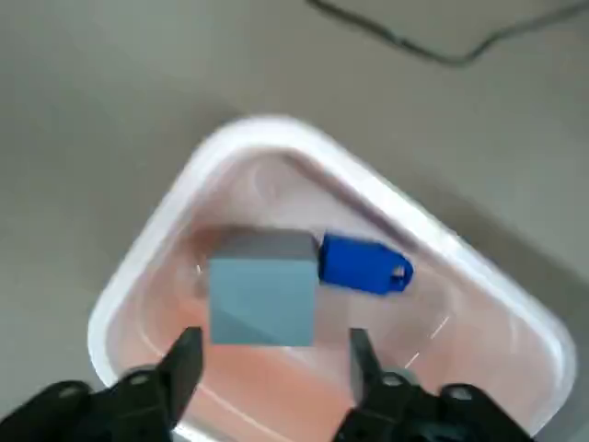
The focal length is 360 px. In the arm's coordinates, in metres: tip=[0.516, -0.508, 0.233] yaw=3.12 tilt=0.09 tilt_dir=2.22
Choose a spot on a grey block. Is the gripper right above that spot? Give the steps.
Grey block: at (262, 286)
Spot straight below the gripper: (279, 260)
Error right in the picture ~ -0.014 m
Error up in the picture ~ -0.020 m
Picture right, in the arm's axes = (cos(yaw), sin(yaw)) = (cos(3.12), sin(3.12)) = (-1.000, 0.022)
Picture up, in the arm's axes = (-sin(yaw), cos(yaw)) = (-0.022, -1.000)
Move = error right * picture right + error up * picture up = -0.014 * (-1.000, 0.022) + (-0.020) * (-0.022, -1.000) = (0.014, 0.020) m
Target = tip + move = (0.516, -0.508) + (0.014, 0.020) = (0.530, -0.488) m
Length of the move = sqrt(0.014**2 + 0.020**2) = 0.024 m
Lined up (within 0.02 m)? 0.024 >= 0.02, so no
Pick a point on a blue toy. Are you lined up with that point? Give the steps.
Blue toy: at (366, 266)
Spot straight below the gripper: (279, 260)
Error right in the picture ~ 0.083 m
Error up in the picture ~ -0.025 m
Picture right, in the arm's axes = (cos(yaw), sin(yaw)) = (cos(3.12), sin(3.12)) = (-1.000, 0.022)
Picture up, in the arm's axes = (-sin(yaw), cos(yaw)) = (-0.022, -1.000)
Move = error right * picture right + error up * picture up = 0.083 * (-1.000, 0.022) + (-0.025) * (-0.022, -1.000) = (-0.082, 0.027) m
Target = tip + move = (0.516, -0.508) + (-0.082, 0.027) = (0.434, -0.481) m
Length of the move = sqrt((-0.082)**2 + 0.027**2) = 0.086 m
Lined up (within 0.02 m)? 0.086 >= 0.02, so no
